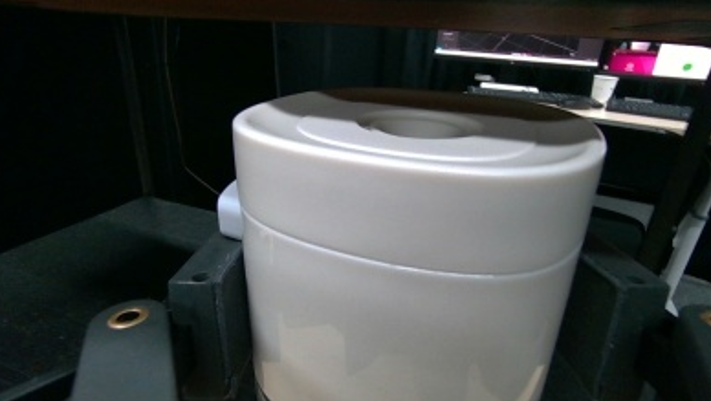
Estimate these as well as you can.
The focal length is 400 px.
Prompt: Check if point (710, 99) is closer to camera than point (576, 103). Format: JSON
Response: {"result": true}

Prompt: How far does the camera sit from point (426, 81) (feet)? Format: JSON
Response: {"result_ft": 5.3}

Prompt: Find the depth of point (574, 81). I need it in feet. Format: JSON
Response: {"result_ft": 4.4}

Prompt: Please tell me the depth of point (175, 99) as seen from the camera. I need it in feet. Format: JSON
Response: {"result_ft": 4.1}

Prompt: What's the distance between point (620, 240) and point (576, 103) (feet)? Format: JSON
Response: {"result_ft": 1.6}

Prompt: Compute the norm of the vector from point (175, 99) to point (426, 81). I need it in feet. Format: JSON
Response: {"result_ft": 3.1}

